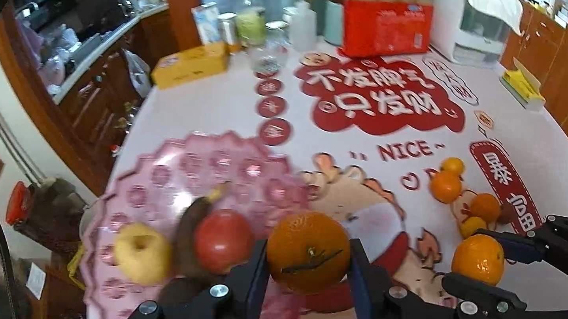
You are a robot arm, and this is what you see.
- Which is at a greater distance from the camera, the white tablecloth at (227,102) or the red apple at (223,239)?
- the white tablecloth
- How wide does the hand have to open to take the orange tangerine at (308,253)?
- 3.6 cm
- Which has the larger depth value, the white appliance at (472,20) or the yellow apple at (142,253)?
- the white appliance
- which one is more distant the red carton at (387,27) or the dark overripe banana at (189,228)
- the red carton
